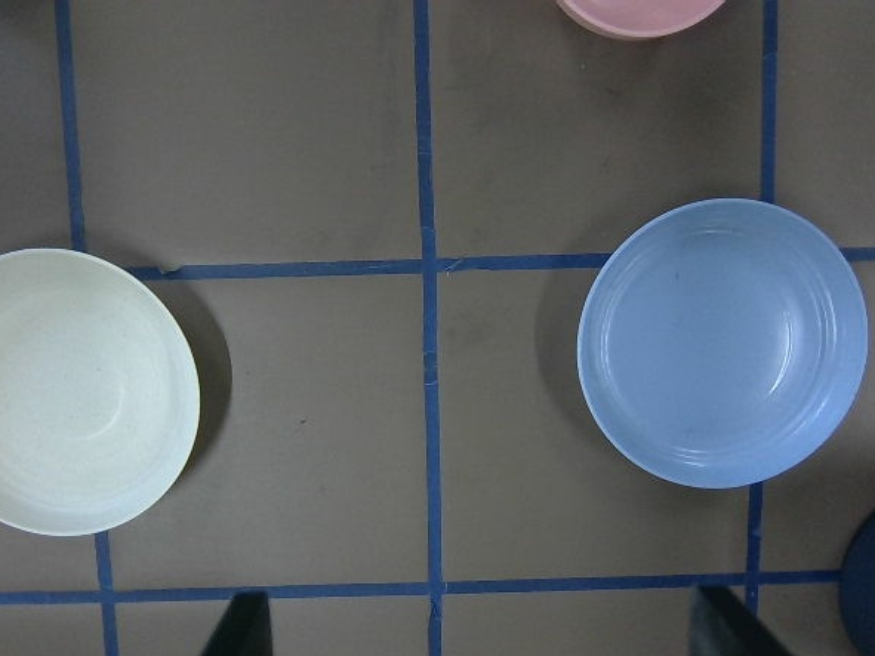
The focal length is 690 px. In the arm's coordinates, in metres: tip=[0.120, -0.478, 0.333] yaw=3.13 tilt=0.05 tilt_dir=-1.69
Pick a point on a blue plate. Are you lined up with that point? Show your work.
Blue plate: pixel (723, 336)
Going straight down, the gripper lands at: (440, 407)
Gap right in the image ≈ 0.202 m
Gap up in the image ≈ 0.046 m
Image right, in the arm's axes = (cos(yaw), sin(yaw)) = (cos(3.13), sin(3.13)) = (-1.000, 0.012)
Image up, in the arm's axes = (-sin(yaw), cos(yaw)) = (-0.012, -1.000)
Move = gap right × image right + gap up × image up = 0.202 × (-1.000, 0.012) + 0.046 × (-0.012, -1.000) = (-0.203, -0.044) m
New position = tip + move = (0.120, -0.478) + (-0.203, -0.044) = (-0.083, -0.522) m
Distance to move = √((-0.203)² + (-0.044)²) = 0.208 m
Lined up (within 0.02 m)? 0.208 ≥ 0.02, so no
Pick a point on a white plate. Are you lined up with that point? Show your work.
White plate: pixel (74, 378)
Going straight down, the gripper lands at: (440, 407)
Gap right in the image ≈ -0.261 m
Gap up in the image ≈ 0.029 m
Image right, in the arm's axes = (cos(yaw), sin(yaw)) = (cos(3.13), sin(3.13)) = (-1.000, 0.012)
Image up, in the arm's axes = (-sin(yaw), cos(yaw)) = (-0.012, -1.000)
Move = gap right × image right + gap up × image up = -0.261 × (-1.000, 0.012) + 0.029 × (-0.012, -1.000) = (0.261, -0.032) m
New position = tip + move = (0.120, -0.478) + (0.261, -0.032) = (0.381, -0.510) m
Distance to move = √(0.261² + (-0.032)²) = 0.263 m
Lined up (within 0.02 m)? 0.263 ≥ 0.02, so no
